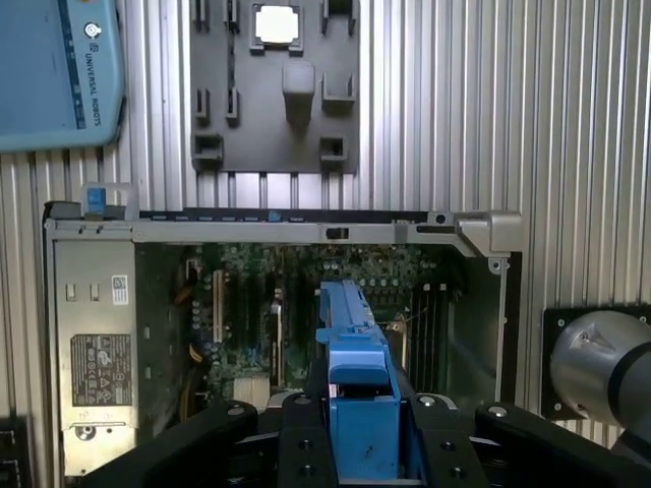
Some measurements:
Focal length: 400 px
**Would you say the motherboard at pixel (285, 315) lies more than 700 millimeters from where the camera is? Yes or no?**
no

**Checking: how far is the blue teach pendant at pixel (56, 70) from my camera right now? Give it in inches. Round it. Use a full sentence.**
The blue teach pendant at pixel (56, 70) appears at a camera distance of 18 inches.

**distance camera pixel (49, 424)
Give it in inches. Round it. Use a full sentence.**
The distance from the camera to pixel (49, 424) is 20 inches.

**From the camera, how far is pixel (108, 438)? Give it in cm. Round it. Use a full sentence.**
The camera sees pixel (108, 438) at a depth of 35 centimeters.

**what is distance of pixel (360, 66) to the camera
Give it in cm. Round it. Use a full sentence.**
The distance between the lens and pixel (360, 66) is 50 centimeters.

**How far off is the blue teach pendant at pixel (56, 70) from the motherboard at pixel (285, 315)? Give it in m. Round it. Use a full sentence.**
The direct distance between the motherboard at pixel (285, 315) and the blue teach pendant at pixel (56, 70) works out to 0.38 meters.

